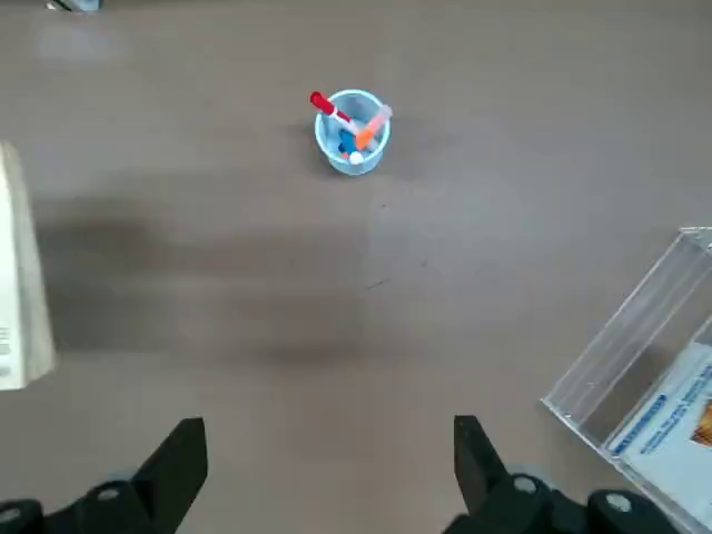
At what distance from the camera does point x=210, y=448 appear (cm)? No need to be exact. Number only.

65

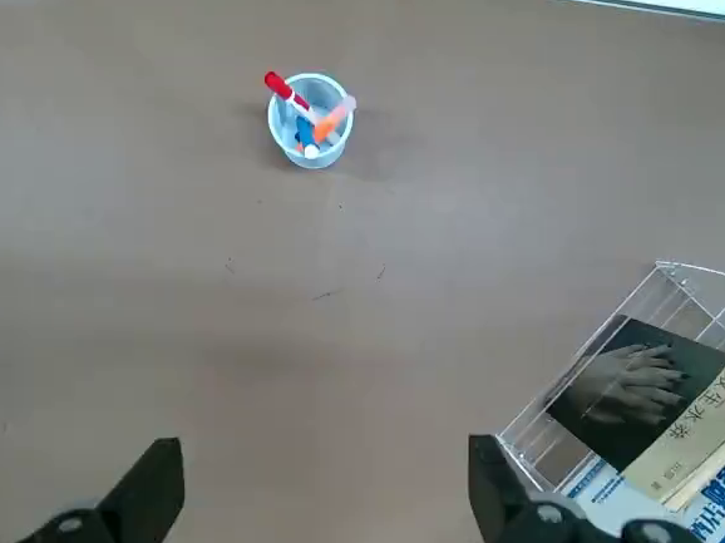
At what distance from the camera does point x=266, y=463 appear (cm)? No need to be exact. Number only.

63

